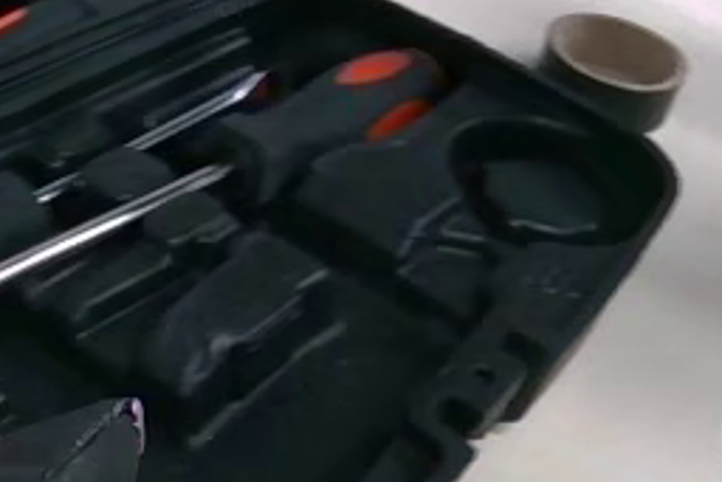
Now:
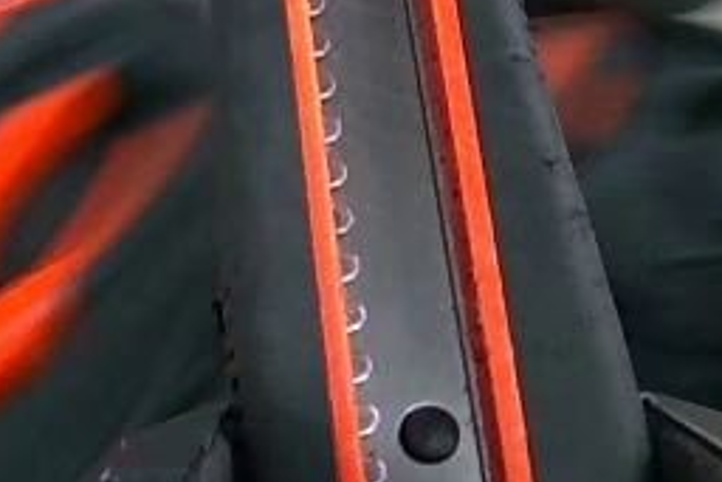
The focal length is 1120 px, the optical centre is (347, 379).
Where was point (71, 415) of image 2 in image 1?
out of view
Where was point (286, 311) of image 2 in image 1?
moved
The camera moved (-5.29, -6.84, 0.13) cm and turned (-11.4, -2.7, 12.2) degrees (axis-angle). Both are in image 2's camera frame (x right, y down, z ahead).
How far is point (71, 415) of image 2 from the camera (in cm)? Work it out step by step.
Match in image 1: out of view, so can't triangulate
Estimated depth ≈ 21.4 cm
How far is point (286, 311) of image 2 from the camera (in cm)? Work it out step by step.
Match in image 1: it moved, so can't triangulate
Estimated depth ≈ 9.5 cm
